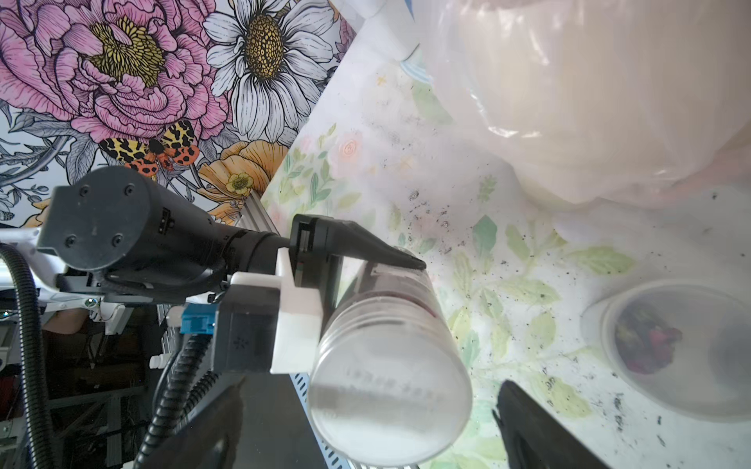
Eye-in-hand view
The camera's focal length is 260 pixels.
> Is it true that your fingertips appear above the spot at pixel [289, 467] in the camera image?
yes
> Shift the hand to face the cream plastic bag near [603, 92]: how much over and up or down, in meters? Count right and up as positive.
[0.087, 0.092]
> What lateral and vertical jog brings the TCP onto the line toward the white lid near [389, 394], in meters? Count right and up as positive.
[0.007, -0.003]
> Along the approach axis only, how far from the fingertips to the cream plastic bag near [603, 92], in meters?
0.050
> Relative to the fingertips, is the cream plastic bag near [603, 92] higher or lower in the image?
higher
